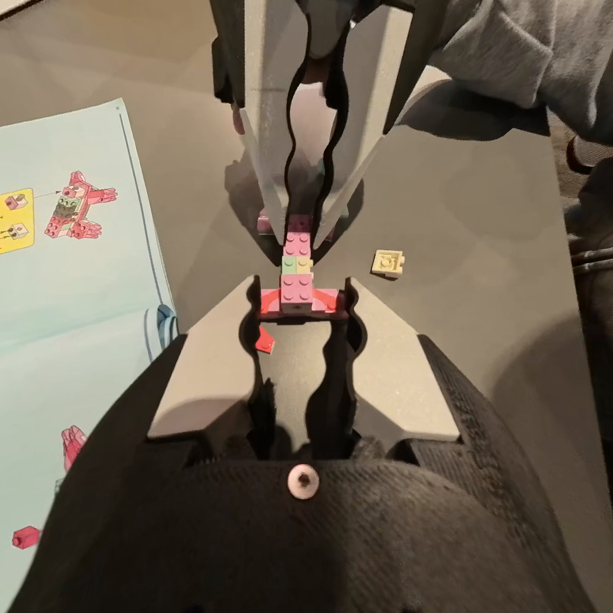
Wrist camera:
Which lies at a shorter distance from the camera: the spot at pixel (221, 287) or the spot at pixel (141, 351)? Use a full sentence.

Of the spot at pixel (221, 287) and the spot at pixel (141, 351), nearest the camera position is the spot at pixel (141, 351).

Which lies at a shorter distance from the camera: the spot at pixel (435, 178) or the spot at pixel (474, 557)? Use a full sentence.

Of the spot at pixel (435, 178) and the spot at pixel (474, 557), nearest the camera position is the spot at pixel (474, 557).

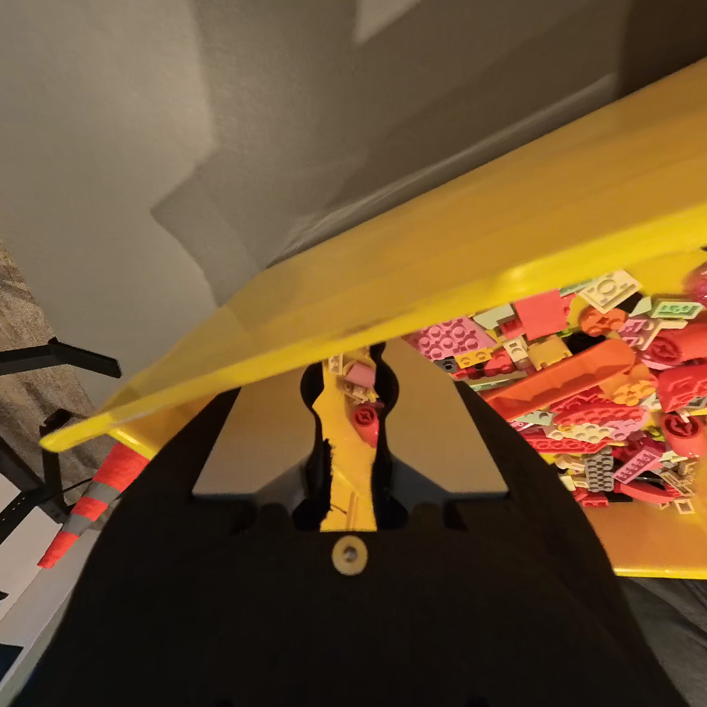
Which lies at a shorter distance from the camera: the spot at pixel (659, 6) or the spot at pixel (656, 566)? Use a full sentence.

Of the spot at pixel (659, 6) and the spot at pixel (656, 566), nearest the camera position is the spot at pixel (659, 6).

Which lies at a shorter distance from the camera: the spot at pixel (89, 200) or the spot at pixel (644, 77)? Use a full sentence.

Of the spot at pixel (89, 200) and the spot at pixel (644, 77), nearest the camera position is the spot at pixel (644, 77).

